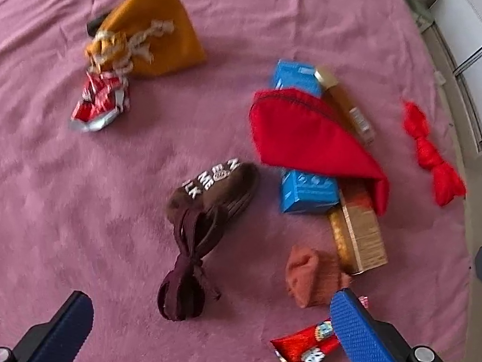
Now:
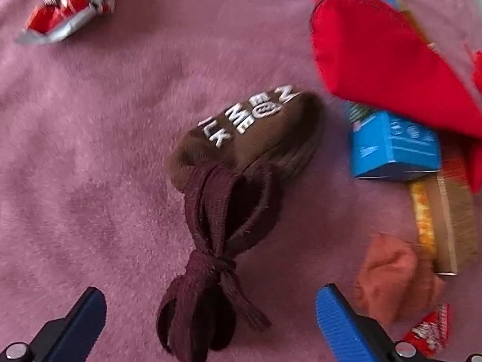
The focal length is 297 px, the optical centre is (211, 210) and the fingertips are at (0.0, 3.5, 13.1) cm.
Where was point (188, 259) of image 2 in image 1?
[176, 260]
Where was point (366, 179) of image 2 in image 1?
[292, 213]
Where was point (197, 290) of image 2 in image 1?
[180, 277]
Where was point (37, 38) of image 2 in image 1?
[82, 126]
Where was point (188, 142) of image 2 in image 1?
[176, 195]
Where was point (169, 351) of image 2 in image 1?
[164, 317]
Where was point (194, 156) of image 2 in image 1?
[179, 203]
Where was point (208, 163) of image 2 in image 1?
[186, 206]
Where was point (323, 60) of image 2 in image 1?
[256, 141]
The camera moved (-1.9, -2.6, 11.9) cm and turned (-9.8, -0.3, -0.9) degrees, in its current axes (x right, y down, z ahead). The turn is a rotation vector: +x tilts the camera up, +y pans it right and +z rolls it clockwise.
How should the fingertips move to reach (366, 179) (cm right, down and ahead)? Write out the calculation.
Same point in image 1: (292, 213)
Lens distortion: too large to triangulate
Depth ≈ 18.4 cm
Right of the camera ≈ 10.7 cm
Down from the camera ≈ -2.1 cm
From the fingertips = (right, down, depth) - fingertips = (10.7, -2.1, 18.4) - (0.0, 3.5, 13.1) = (10.7, -5.6, 5.3) cm
Would the fingertips close on that exact spot? no
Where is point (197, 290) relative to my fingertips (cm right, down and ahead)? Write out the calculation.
Same point in image 1: (180, 277)
Lens distortion: small
With the camera's turn undone = (180, 277) rotated by (9.8, 0.3, 0.9) degrees = (182, 225)
Shift in y = 225 - 290 = -65 px
Pixels from centre = 225 - 210 = 15 px
Depth = (focal length * move down - pixels from centre * move ahead) / shift = (297 * (-2.6) - 15 * 11.9) / (-65) = (-772.2 - 178.5) / (-65) = -950.7 / (-65) = 14.6 cm
Right of the camera ≈ -0.7 cm
Down from the camera ≈ 4.1 cm
From the fingertips = (right, down, depth) - fingertips = (-0.7, 4.1, 14.6) - (0.0, 3.5, 13.1) = (-0.7, 0.6, 1.5) cm
Would the fingertips close on that exact spot? maybe
